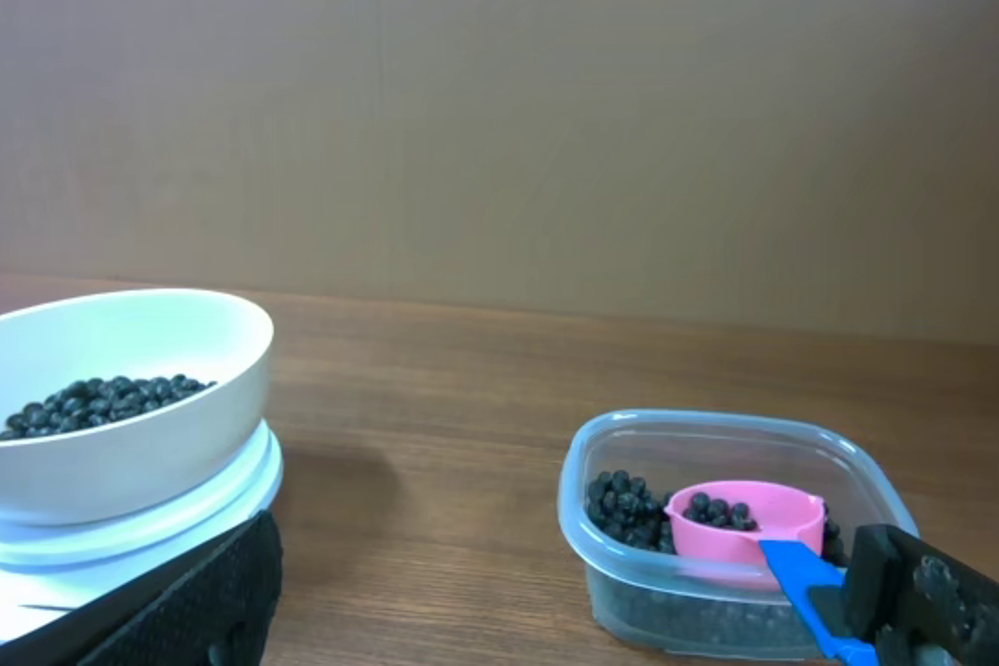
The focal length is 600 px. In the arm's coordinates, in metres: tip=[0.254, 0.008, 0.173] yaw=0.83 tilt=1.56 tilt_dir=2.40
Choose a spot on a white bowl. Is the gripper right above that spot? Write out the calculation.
White bowl: at (87, 474)
Where the gripper would land: below the image
Gap right in the image ≈ -0.206 m
Gap up in the image ≈ 0.135 m
Image right, in the arm's axes = (cos(yaw), sin(yaw)) = (cos(0.83), sin(0.83)) = (0.675, 0.738)
Image up, in the arm's axes = (-sin(yaw), cos(yaw)) = (-0.738, 0.675)
Move = gap right · image right + gap up · image up = -0.206 · (0.675, 0.738) + 0.135 · (-0.738, 0.675) = (-0.239, -0.061) m
Target = tip + move = (0.254, 0.008) + (-0.239, -0.061) = (0.015, -0.053) m
Distance to move = √((-0.239)² + (-0.061)²) = 0.247 m
Lined up (within 0.02 m)? 0.247 ≥ 0.02, so no
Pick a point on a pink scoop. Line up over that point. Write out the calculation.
Pink scoop: at (787, 509)
Where the gripper would land: below the image
Gap right in the image ≈ 0.120 m
Gap up in the image ≈ 0.174 m
Image right, in the arm's axes = (cos(yaw), sin(yaw)) = (cos(0.83), sin(0.83)) = (0.675, 0.738)
Image up, in the arm's axes = (-sin(yaw), cos(yaw)) = (-0.738, 0.675)
Move = gap right · image right + gap up · image up = 0.120 · (0.675, 0.738) + 0.174 · (-0.738, 0.675) = (-0.047, 0.206) m
Target = tip + move = (0.254, 0.008) + (-0.047, 0.206) = (0.207, 0.214) m
Distance to move = √((-0.047)² + 0.206²) = 0.211 m
Lined up before moving (within 0.02 m)? 0.211 ≥ 0.02, so no
